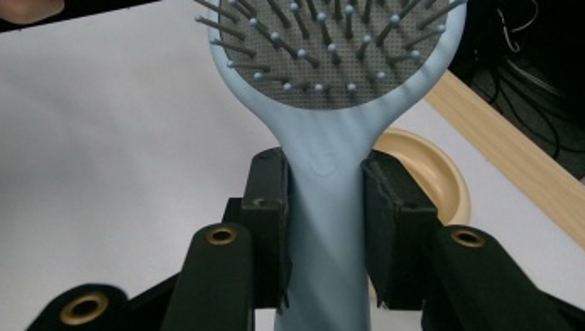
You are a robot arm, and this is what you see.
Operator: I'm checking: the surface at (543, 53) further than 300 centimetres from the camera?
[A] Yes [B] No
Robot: [B] No
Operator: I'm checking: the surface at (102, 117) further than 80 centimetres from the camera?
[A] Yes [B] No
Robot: [B] No
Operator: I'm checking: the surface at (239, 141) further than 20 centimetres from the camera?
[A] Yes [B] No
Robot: [A] Yes
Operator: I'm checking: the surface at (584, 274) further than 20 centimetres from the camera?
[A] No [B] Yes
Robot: [B] Yes
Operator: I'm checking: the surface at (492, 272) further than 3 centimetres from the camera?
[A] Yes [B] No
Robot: [A] Yes
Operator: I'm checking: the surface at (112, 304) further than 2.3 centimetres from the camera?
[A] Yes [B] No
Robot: [A] Yes
